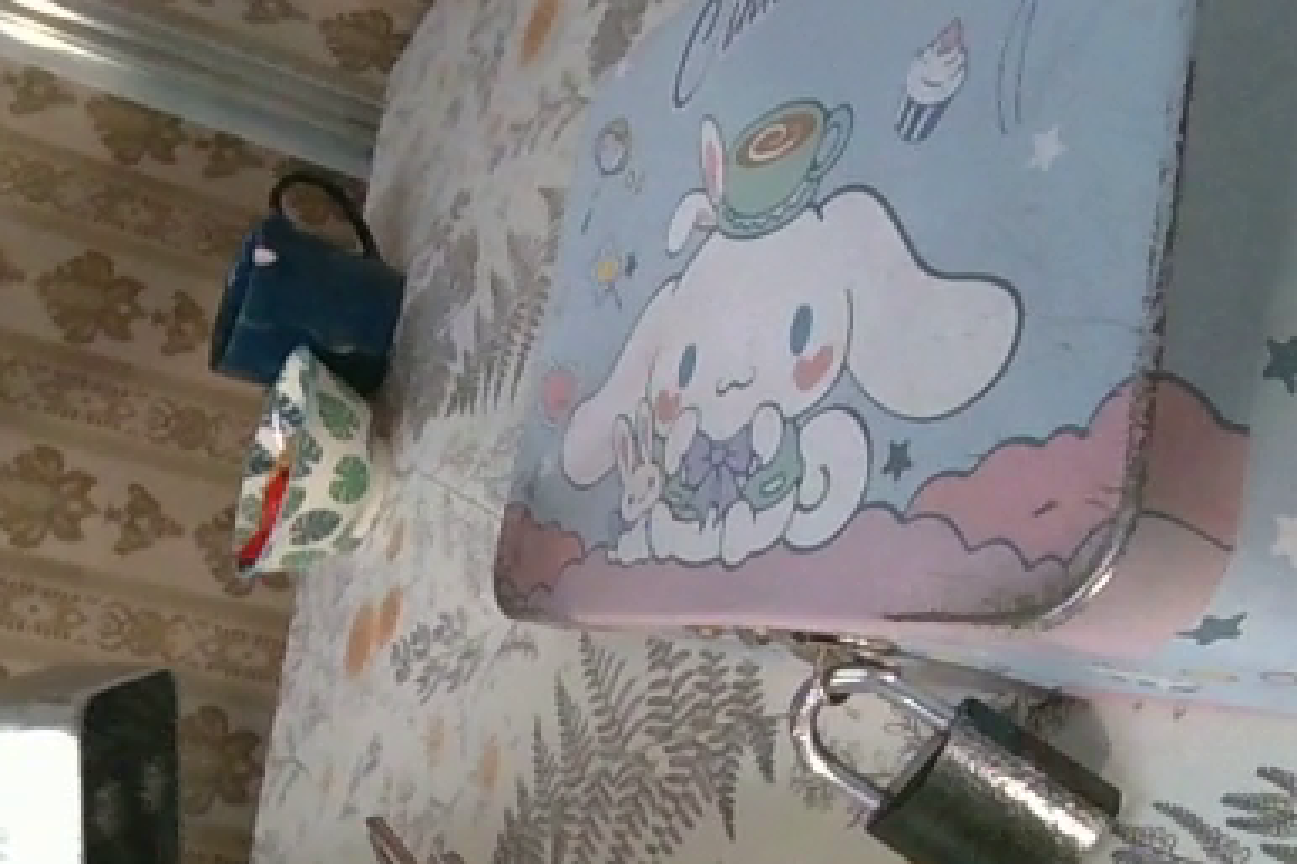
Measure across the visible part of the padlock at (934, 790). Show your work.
True span ~ 2.9 cm
Endpoints: (896, 848), (989, 709)
Span in the image = sqrt((989 - 896)**2 + (848 - 709)**2) = 167 px
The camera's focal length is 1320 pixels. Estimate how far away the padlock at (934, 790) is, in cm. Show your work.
Distance from the camera = focal length * true span / span in the image = 1320 * 2.9 / 167 = 22.9 cm
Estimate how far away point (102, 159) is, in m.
0.90
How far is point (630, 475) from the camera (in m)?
0.24
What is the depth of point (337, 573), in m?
0.71
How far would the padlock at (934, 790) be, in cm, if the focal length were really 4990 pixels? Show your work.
Distance from the camera = focal length * true span / span in the image = 4990 * 2.9 / 167 = 86.7 cm
